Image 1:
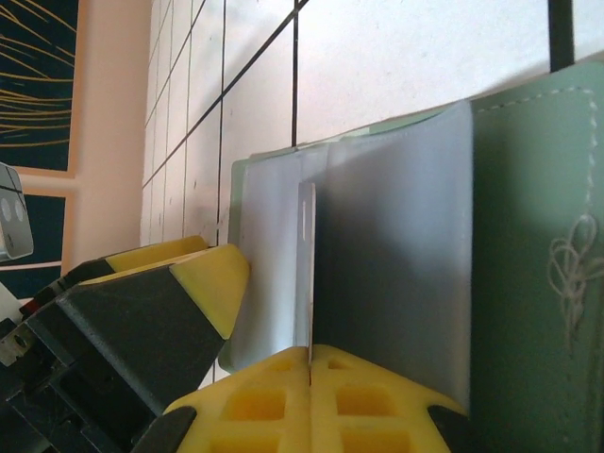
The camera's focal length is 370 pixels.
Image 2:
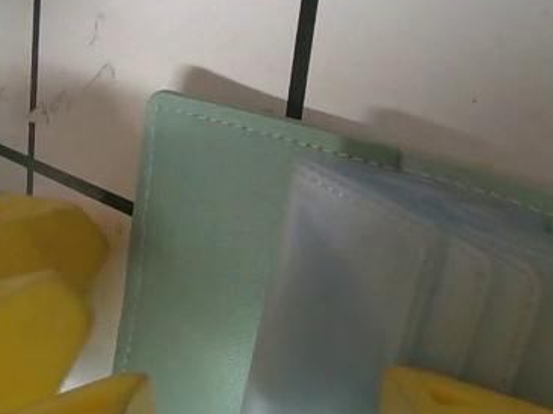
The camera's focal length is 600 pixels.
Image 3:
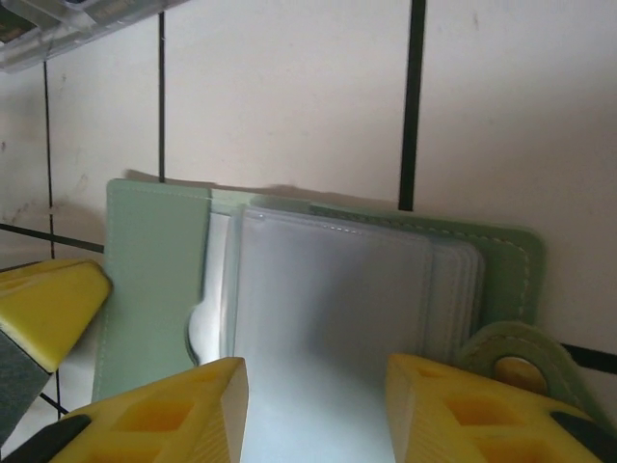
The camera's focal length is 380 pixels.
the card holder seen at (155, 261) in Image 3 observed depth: 5.8 inches
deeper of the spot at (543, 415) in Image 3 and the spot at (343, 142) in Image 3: The spot at (343, 142) in Image 3
